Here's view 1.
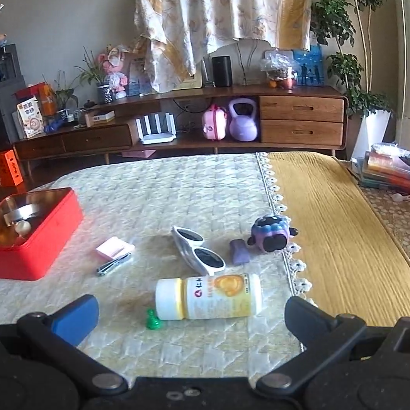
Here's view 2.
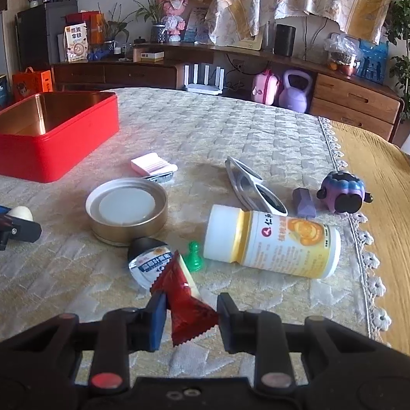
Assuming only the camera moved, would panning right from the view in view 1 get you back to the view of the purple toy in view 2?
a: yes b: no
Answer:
b
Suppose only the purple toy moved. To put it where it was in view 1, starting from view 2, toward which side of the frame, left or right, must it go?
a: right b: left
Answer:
b
